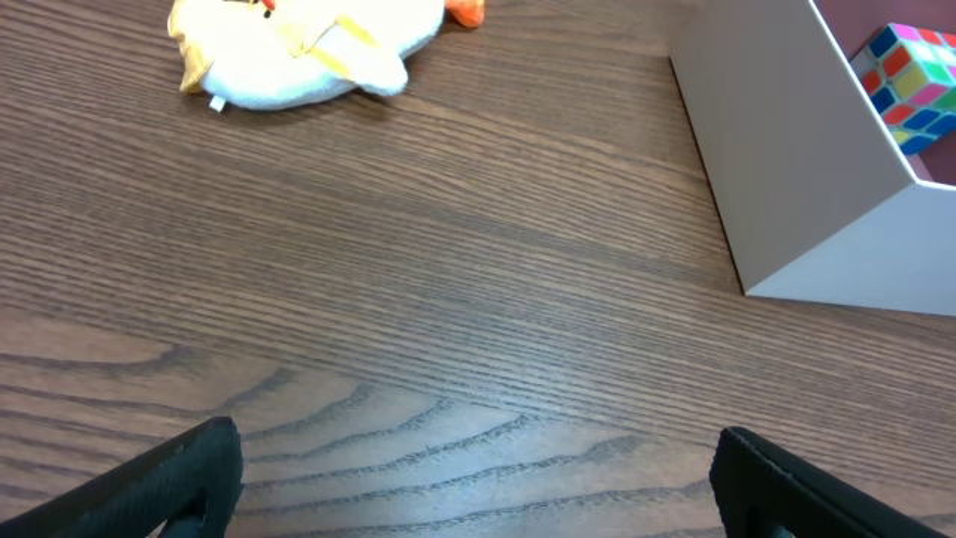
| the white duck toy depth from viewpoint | 21.3 cm |
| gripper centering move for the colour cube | right by 26.5 cm, up by 5.5 cm |
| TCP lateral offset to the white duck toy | left by 9.0 cm |
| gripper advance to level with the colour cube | 25.6 cm |
